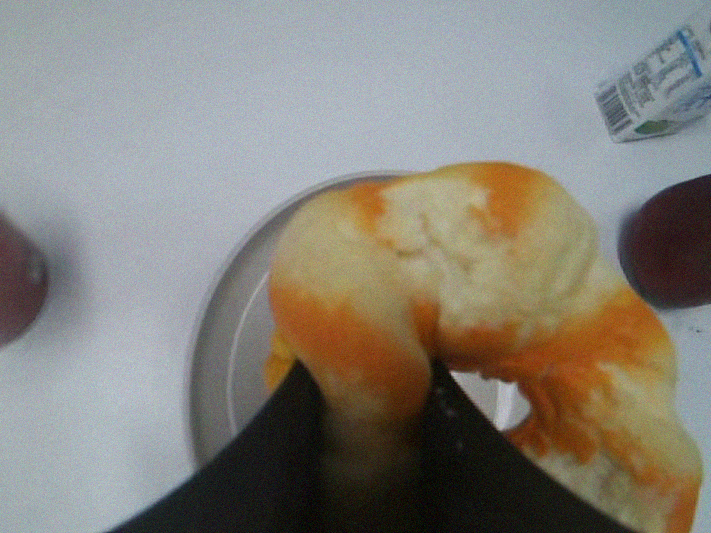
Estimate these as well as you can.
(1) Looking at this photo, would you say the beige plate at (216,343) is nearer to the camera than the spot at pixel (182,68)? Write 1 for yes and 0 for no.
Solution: 1
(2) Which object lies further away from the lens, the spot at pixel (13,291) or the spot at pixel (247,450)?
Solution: the spot at pixel (13,291)
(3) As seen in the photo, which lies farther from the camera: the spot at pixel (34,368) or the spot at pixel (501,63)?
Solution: the spot at pixel (501,63)
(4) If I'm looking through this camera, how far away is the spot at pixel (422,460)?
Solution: 9.7cm
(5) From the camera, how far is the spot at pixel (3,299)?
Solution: 22.8cm
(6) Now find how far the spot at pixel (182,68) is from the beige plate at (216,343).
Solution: 15.3cm
